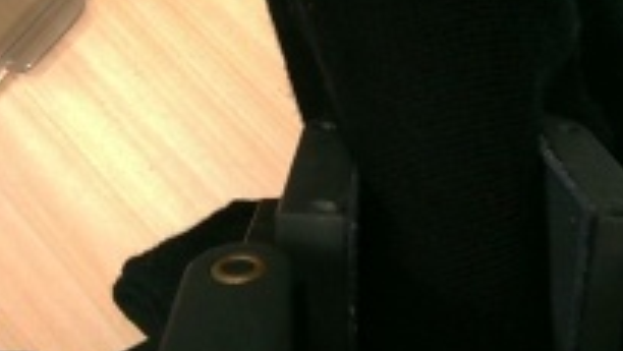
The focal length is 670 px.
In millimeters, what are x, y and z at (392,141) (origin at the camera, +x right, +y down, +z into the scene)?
(10, -4, 83)

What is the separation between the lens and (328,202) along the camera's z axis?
0.248 feet

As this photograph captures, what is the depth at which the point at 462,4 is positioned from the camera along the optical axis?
0.250 ft

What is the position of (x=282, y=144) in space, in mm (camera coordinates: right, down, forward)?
(-11, -12, 265)

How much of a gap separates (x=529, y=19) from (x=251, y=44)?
20.3cm

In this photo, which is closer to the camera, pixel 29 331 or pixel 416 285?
pixel 416 285

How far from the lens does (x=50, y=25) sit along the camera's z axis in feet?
0.954

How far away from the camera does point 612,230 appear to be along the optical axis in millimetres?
67

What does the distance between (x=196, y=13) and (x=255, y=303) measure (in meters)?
0.230

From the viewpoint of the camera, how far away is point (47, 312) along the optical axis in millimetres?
282

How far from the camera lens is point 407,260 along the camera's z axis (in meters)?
0.083

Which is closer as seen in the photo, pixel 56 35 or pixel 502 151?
pixel 502 151

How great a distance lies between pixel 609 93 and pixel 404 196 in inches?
1.62

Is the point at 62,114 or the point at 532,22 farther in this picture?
the point at 62,114

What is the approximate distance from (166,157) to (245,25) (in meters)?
0.062

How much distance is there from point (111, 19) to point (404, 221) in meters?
0.235

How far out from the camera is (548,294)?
0.081m

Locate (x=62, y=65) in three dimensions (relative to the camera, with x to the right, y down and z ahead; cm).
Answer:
(-10.4, -4.7, 28.9)

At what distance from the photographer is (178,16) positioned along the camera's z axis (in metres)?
0.279

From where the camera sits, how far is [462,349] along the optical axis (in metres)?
0.083

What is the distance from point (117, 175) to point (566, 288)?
231mm
